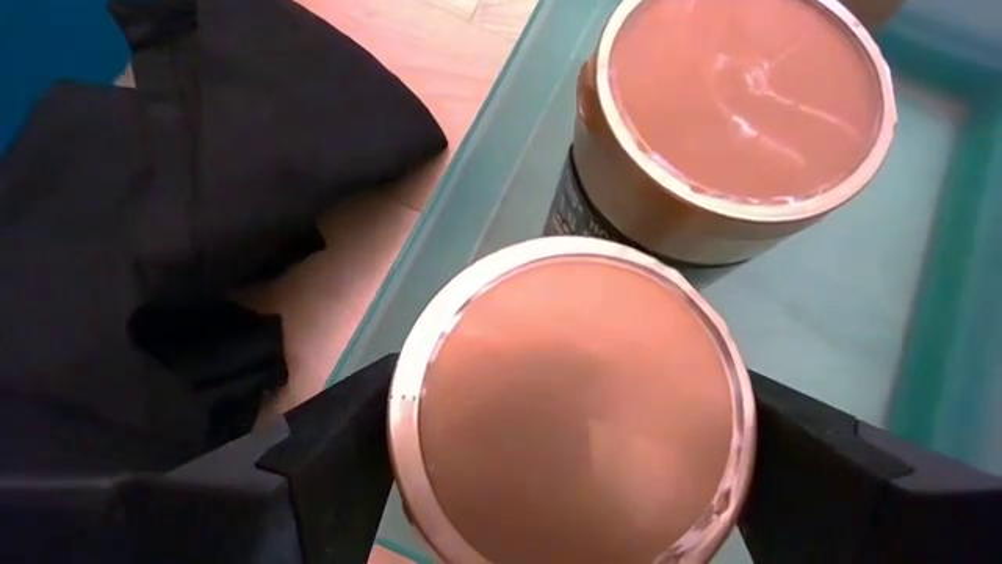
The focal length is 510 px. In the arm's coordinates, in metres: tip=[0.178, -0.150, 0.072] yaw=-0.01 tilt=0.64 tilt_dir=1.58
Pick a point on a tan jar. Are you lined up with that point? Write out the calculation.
Tan jar: at (572, 415)
Going straight down, the gripper lands at: (550, 370)
Gap right in the picture: about 0.000 m
Gap up in the picture: about -0.011 m
Picture right, in the arm's axes = (cos(yaw), sin(yaw)) = (cos(-0.01), sin(-0.01)) = (1.000, -0.010)
Picture up, in the arm's axes = (-sin(yaw), cos(yaw)) = (0.010, 1.000)
Move = gap right * picture right + gap up * picture up = 0.000 * (1.000, -0.010) + (-0.011) * (0.010, 1.000) = (0.000, -0.011) m
Goal = tip + move = (0.178, -0.150) + (0.000, -0.011) = (0.178, -0.161) m
Length of the move = sqrt(0.000^2 + (-0.011)^2) = 0.011 m
Lined up (within 0.02 m)? 0.011 < 0.02, so yes
